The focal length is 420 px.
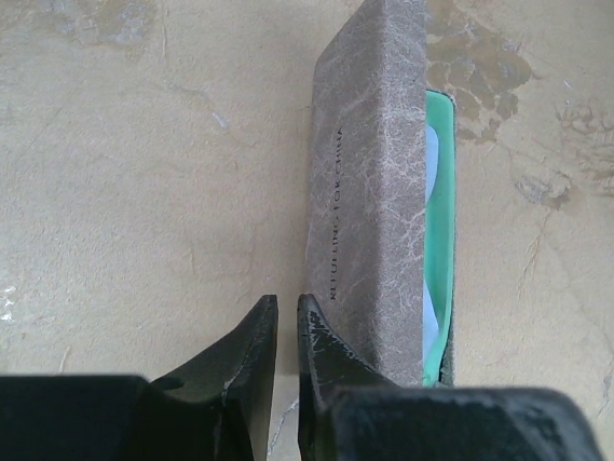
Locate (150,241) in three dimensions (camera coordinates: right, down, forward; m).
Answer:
(-0.070, 0.005, 0.188)

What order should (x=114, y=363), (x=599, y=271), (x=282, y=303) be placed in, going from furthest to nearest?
(x=599, y=271), (x=282, y=303), (x=114, y=363)

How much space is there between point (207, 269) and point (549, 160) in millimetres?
224

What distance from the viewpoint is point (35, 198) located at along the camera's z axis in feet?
0.57

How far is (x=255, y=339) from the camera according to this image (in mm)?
99

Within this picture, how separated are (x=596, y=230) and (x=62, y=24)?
1.068 ft

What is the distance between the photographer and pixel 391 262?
0.385ft

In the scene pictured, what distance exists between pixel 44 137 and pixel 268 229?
0.10 m

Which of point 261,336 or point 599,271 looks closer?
point 261,336

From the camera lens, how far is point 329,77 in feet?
0.52

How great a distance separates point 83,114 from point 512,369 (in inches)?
10.27

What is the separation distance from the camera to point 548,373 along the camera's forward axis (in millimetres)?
249

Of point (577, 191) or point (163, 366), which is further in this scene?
point (577, 191)

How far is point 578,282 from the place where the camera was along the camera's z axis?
264mm

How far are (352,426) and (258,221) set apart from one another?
176 mm

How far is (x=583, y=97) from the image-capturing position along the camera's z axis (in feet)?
0.93

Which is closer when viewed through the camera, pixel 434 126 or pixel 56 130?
pixel 56 130

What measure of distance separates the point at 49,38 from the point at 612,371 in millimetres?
365

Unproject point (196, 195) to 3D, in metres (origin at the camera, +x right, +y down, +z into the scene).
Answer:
(-0.051, -0.016, 0.196)

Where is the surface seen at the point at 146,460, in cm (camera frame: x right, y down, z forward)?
(-1.4, 2.0, 3.7)

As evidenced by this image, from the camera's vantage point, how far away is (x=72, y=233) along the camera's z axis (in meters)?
0.18

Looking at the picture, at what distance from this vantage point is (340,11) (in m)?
0.23

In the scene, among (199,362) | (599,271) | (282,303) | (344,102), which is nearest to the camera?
(199,362)
